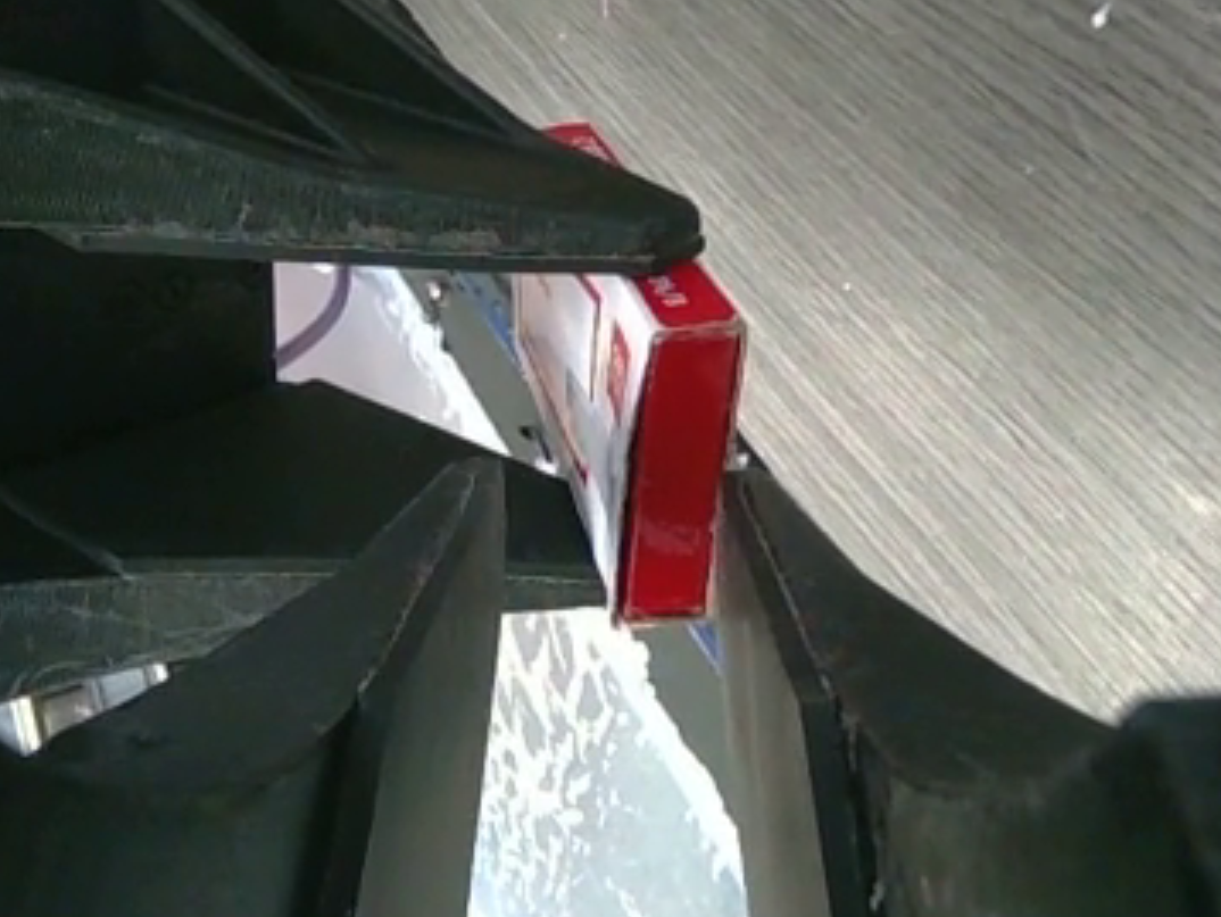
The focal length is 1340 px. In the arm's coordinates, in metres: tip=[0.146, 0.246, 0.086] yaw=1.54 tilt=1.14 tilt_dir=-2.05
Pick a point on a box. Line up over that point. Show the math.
Box: pixel (632, 363)
Spot straight below the gripper: (631, 482)
Error right in the picture ≈ -0.002 m
Error up in the picture ≈ 0.014 m
Picture right, in the arm's axes = (cos(yaw), sin(yaw)) = (cos(1.54), sin(1.54)) = (0.031, 1.000)
Picture up, in the arm's axes = (-sin(yaw), cos(yaw)) = (-1.000, 0.031)
Move = error right * picture right + error up * picture up = -0.002 * (0.031, 1.000) + 0.014 * (-1.000, 0.031) = (-0.014, -0.002) m
Target = tip + move = (0.146, 0.246) + (-0.014, -0.002) = (0.132, 0.244) m
Length of the move = sqrt((-0.014)^2 + (-0.002)^2) = 0.014 m
Lined up before moving (within 0.02 m)? 0.014 < 0.02, so yes
